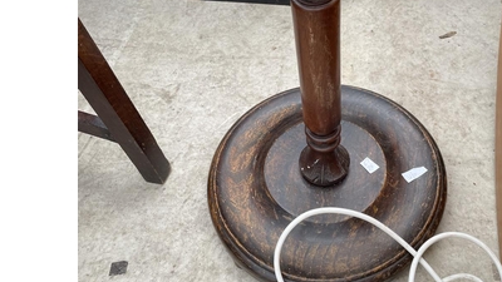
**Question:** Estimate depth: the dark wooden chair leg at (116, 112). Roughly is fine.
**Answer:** 37 in

